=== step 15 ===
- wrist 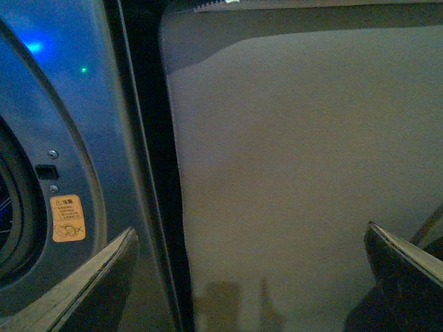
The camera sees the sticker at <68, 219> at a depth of 11 inches.
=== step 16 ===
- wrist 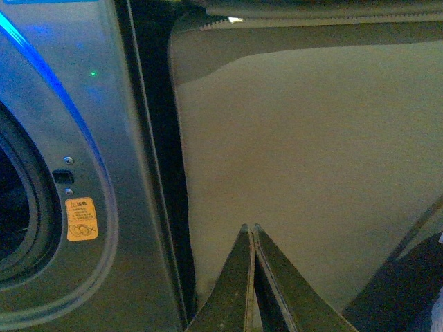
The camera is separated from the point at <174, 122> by 11 inches.
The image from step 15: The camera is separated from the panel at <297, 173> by 11 inches.
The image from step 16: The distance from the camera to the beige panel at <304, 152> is 11 inches.
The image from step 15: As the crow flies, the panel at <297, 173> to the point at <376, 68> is 4 inches.
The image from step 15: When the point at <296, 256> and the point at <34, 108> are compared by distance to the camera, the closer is the point at <34, 108>.
